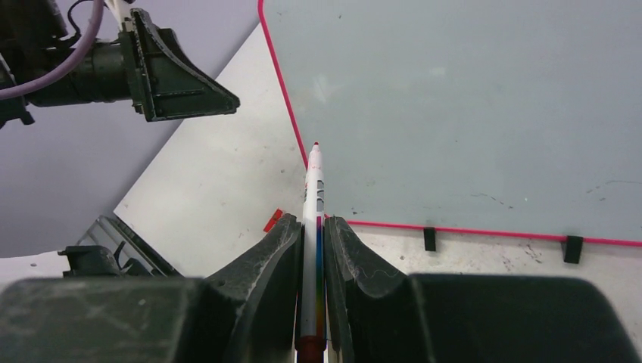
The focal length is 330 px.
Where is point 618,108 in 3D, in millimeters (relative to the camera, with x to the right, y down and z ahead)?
(249, -60, 268)

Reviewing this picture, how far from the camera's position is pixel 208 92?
328 mm

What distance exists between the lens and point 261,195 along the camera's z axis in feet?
1.863

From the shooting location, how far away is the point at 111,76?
318 mm

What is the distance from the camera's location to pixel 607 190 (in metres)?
0.318

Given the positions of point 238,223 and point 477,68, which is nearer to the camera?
point 477,68

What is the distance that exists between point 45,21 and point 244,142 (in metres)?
0.380

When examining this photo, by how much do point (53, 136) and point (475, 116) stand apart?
2.402 ft

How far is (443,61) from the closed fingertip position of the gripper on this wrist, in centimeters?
21.2

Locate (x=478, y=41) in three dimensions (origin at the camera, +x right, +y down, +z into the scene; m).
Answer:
(0.129, -0.113, 0.264)

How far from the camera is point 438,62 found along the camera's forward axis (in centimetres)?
28.4

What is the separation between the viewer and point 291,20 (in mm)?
319

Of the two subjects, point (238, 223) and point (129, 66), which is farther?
point (238, 223)

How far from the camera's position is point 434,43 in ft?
0.911

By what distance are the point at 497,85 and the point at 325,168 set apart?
0.658ft

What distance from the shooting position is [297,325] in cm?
10.1

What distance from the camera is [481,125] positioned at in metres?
0.316

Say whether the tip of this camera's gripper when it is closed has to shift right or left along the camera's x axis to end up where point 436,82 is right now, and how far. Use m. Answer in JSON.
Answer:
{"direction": "right", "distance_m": 0.109}

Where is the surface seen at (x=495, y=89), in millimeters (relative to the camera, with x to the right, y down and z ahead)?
(154, -80, 284)

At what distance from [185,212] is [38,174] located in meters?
0.298

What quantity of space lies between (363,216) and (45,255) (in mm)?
425

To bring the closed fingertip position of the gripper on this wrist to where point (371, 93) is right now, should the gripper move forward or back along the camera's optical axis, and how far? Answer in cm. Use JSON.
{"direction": "forward", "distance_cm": 17.7}

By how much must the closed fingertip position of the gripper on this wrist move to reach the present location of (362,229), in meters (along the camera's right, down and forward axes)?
(0.064, 0.049, 0.310)

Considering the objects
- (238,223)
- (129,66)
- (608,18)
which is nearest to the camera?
(608,18)

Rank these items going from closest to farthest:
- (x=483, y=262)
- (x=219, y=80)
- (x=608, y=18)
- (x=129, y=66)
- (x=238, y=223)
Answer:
(x=608, y=18) < (x=129, y=66) < (x=483, y=262) < (x=238, y=223) < (x=219, y=80)

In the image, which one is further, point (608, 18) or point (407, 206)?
point (407, 206)

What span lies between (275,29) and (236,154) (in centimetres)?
35.3
